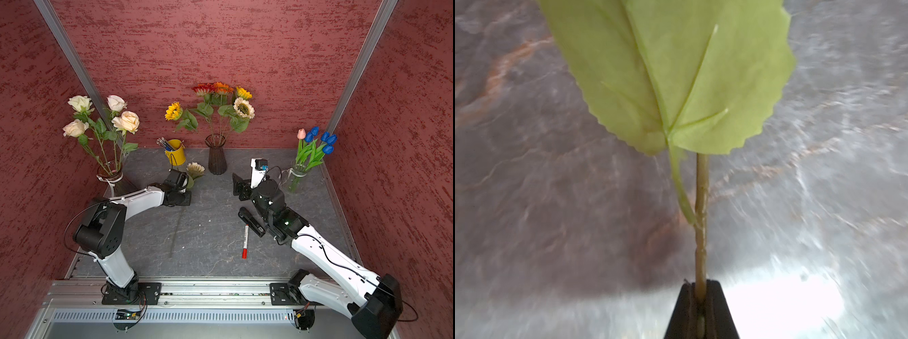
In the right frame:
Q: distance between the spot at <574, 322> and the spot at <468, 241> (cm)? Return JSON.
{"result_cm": 6.3}

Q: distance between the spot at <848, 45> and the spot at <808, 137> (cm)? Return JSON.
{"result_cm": 5.4}

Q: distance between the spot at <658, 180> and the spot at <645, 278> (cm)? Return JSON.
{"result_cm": 4.7}

